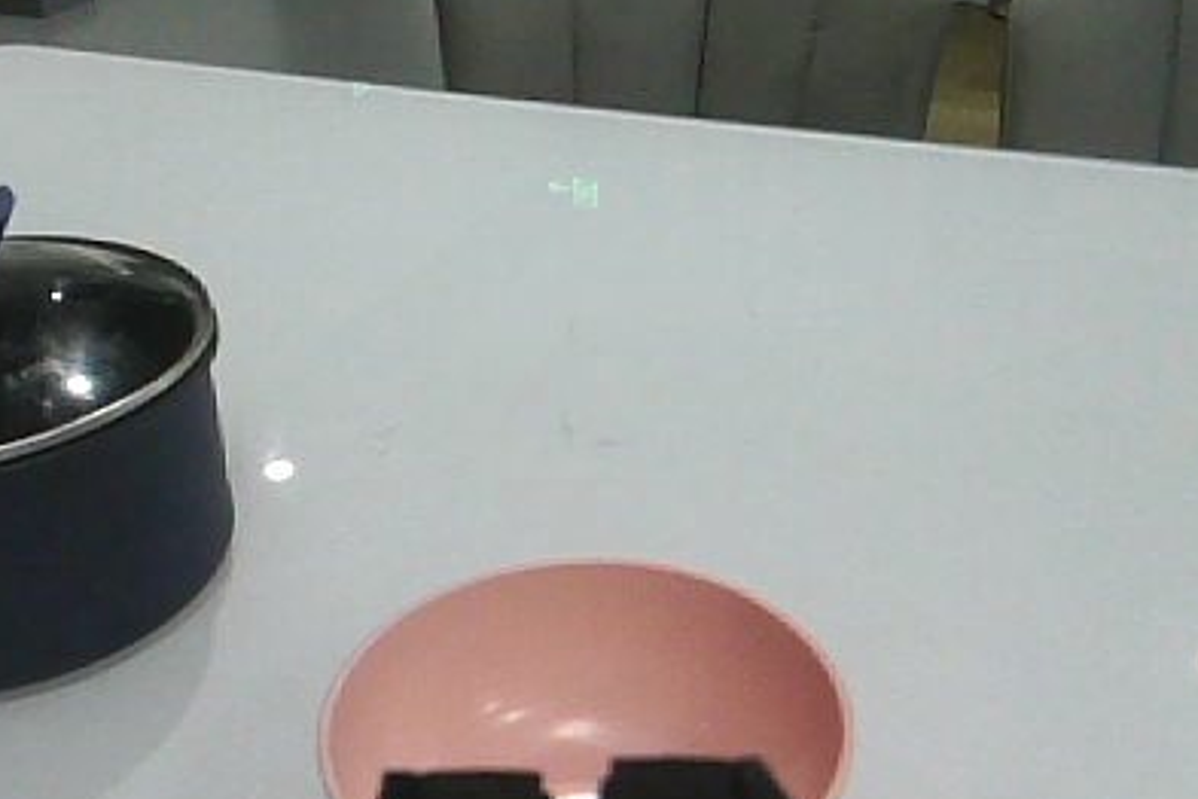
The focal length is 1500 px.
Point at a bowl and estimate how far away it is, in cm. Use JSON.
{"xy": [565, 669], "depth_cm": 44.0}
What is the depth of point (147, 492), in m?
0.48
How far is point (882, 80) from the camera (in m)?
1.28
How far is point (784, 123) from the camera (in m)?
1.40
